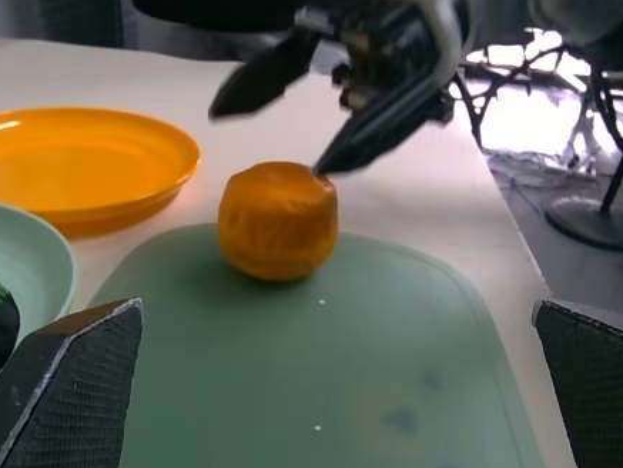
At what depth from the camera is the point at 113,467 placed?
0.081 m

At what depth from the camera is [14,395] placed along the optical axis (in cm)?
6.2

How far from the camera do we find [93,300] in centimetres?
28.3

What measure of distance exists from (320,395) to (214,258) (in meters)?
0.121

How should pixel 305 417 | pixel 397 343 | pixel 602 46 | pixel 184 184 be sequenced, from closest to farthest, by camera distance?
pixel 305 417, pixel 397 343, pixel 602 46, pixel 184 184

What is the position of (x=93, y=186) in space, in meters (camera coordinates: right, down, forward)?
(-0.155, -0.034, 0.397)

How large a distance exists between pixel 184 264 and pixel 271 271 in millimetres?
58

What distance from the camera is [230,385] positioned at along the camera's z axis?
0.240 metres

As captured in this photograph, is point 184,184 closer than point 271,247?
No

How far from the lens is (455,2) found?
286 millimetres

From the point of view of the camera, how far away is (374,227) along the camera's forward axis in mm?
392

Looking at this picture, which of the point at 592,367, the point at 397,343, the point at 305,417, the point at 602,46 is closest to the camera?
the point at 592,367

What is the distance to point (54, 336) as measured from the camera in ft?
0.240

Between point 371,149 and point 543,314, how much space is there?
0.180 m

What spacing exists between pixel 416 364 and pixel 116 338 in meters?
0.205

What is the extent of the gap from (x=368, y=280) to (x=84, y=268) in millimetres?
162

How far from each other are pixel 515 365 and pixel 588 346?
0.680ft

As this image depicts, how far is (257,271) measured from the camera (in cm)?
29.6

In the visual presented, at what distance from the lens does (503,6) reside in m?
0.326

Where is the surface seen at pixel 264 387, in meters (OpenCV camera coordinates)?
(-0.021, 0.067, 0.242)

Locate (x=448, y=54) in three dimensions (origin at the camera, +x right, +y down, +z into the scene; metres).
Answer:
(0.066, -0.086, 0.279)

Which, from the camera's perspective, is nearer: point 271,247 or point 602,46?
point 271,247
